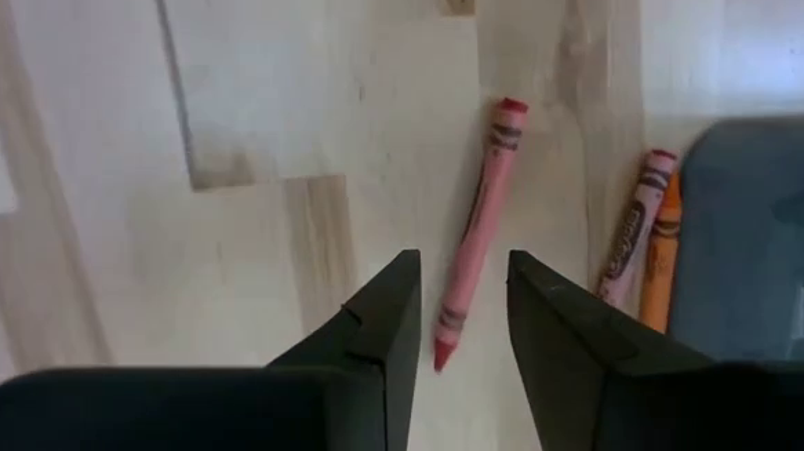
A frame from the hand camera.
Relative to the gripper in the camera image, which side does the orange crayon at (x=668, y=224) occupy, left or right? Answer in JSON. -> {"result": "right"}
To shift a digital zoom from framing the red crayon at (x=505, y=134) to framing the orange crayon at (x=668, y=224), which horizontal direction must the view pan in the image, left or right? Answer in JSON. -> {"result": "right"}
